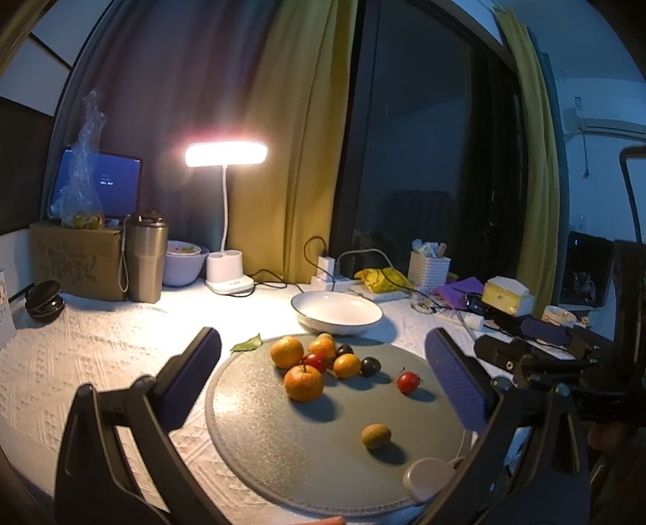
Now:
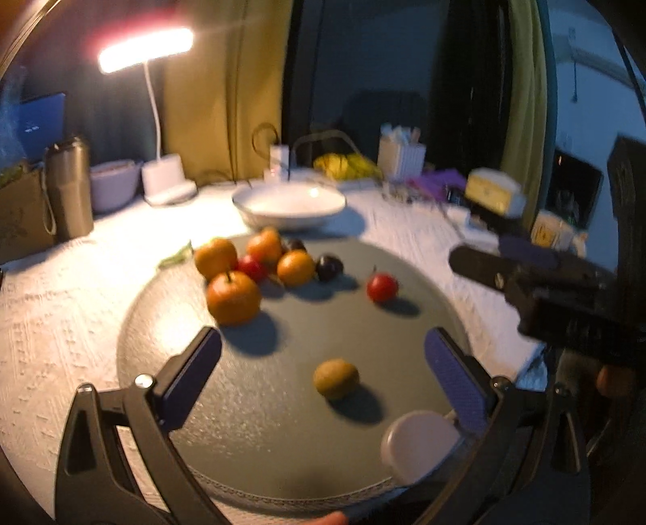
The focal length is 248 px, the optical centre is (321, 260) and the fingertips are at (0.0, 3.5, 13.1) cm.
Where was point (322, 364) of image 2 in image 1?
[366, 426]
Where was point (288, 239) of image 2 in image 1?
[340, 344]
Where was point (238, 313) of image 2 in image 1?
[310, 393]
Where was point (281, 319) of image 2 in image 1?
[336, 399]
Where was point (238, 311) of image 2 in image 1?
[310, 392]
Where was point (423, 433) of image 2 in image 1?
[433, 470]
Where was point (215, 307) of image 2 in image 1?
[293, 388]
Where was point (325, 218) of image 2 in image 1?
[366, 327]
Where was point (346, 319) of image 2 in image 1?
[382, 402]
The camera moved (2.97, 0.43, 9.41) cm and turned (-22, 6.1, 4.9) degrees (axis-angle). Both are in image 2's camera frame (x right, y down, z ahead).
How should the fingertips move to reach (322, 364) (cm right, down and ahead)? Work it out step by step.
In image 1: (366, 426)
Lens distortion: too large to triangulate
Depth by eye ≈ 14.3 cm
Right of the camera ≈ 0.0 cm
Down from the camera ≈ 6.4 cm
Offset = (right, down, depth) − fingertips = (0.0, 6.4, 14.3) − (0.0, 3.5, 13.1) = (0.0, 2.9, 1.2) cm
Would closing now pinch that exact spot? no
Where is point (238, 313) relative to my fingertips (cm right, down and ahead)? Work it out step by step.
In image 1: (310, 393)
Lens distortion: too large to triangulate
Depth by eye ≈ 17.2 cm
Right of the camera ≈ -6.1 cm
Down from the camera ≈ 3.9 cm
Offset = (right, down, depth) − fingertips = (-6.1, 3.9, 17.2) − (0.0, 3.5, 13.1) = (-6.1, 0.4, 4.1) cm
Would closing now pinch that exact spot? no
